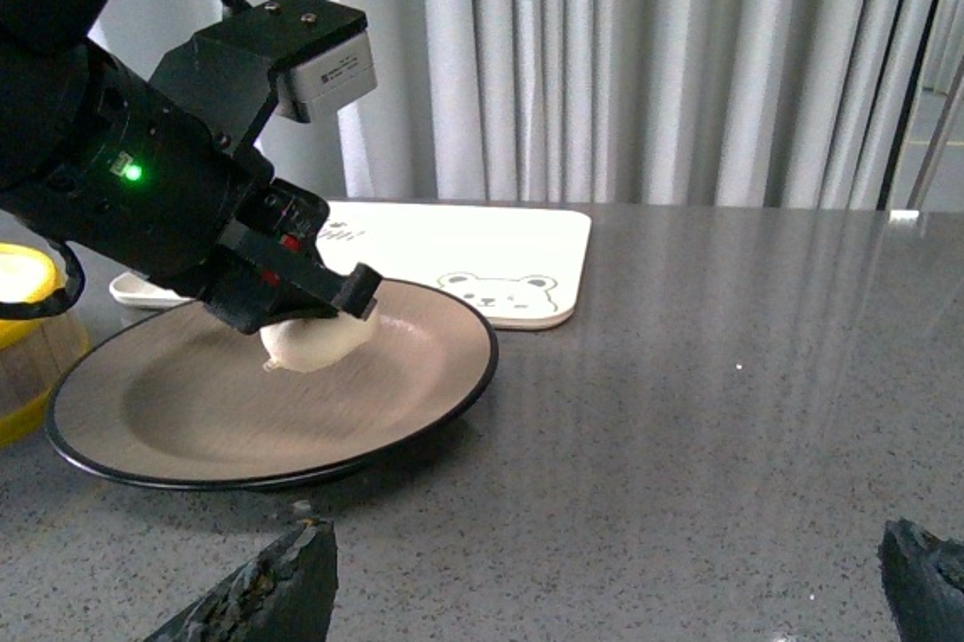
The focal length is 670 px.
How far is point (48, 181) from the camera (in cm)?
20.9
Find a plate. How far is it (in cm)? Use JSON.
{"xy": [171, 405], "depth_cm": 35.5}
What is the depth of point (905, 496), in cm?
33.2
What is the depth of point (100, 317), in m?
0.516
